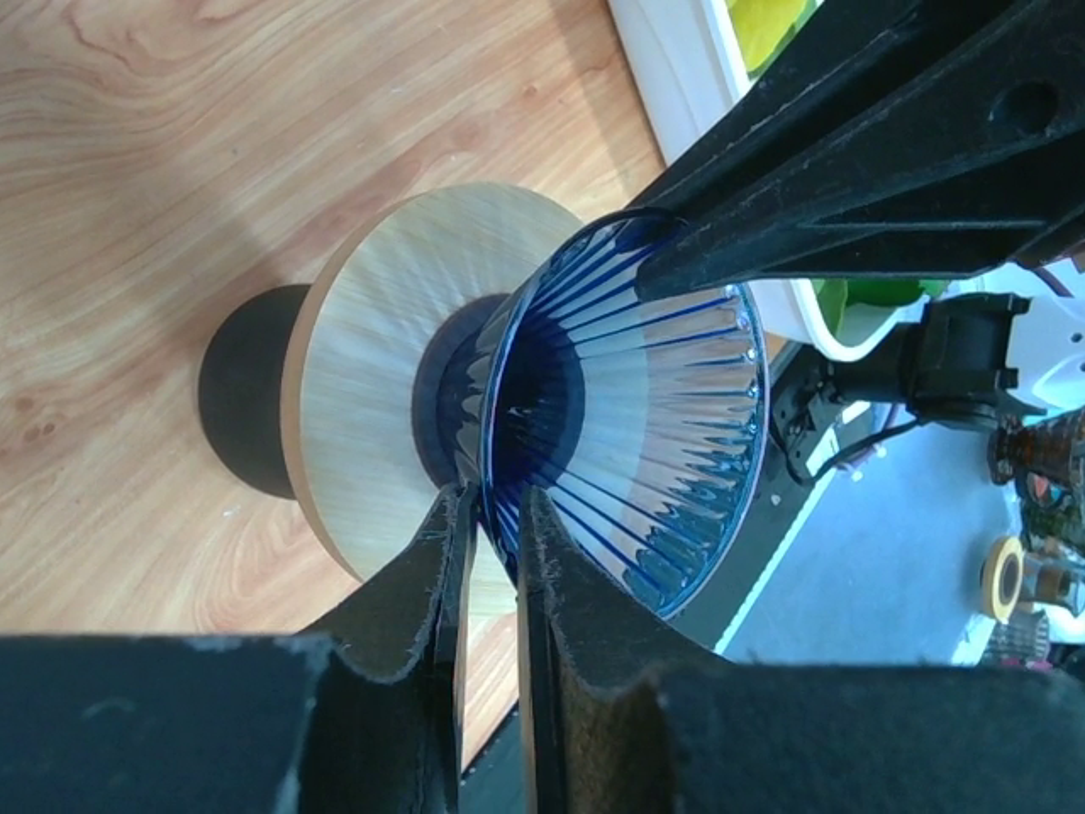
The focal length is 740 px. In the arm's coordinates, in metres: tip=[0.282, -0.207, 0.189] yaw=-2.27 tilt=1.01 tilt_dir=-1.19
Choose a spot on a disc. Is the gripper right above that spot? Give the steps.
Disc: at (450, 250)
Going straight down, the gripper lands at: (397, 476)
Error right in the image ≈ 0.013 m
Error up in the image ≈ 0.057 m
Image right, in the arm's axes = (cos(yaw), sin(yaw)) = (cos(-2.27), sin(-2.27)) = (-0.644, -0.765)
Image up, in the arm's axes = (-sin(yaw), cos(yaw)) = (0.765, -0.644)
Move = error right × image right + error up × image up = 0.013 × (-0.644, -0.765) + 0.057 × (0.765, -0.644) = (0.035, -0.047) m
Goal = tip + move = (0.282, -0.207) + (0.035, -0.047) = (0.317, -0.254) m
Length of the move = √(0.035² + (-0.047)²) = 0.059 m
Lined up (within 0.02 m)? 0.059 ≥ 0.02, so no
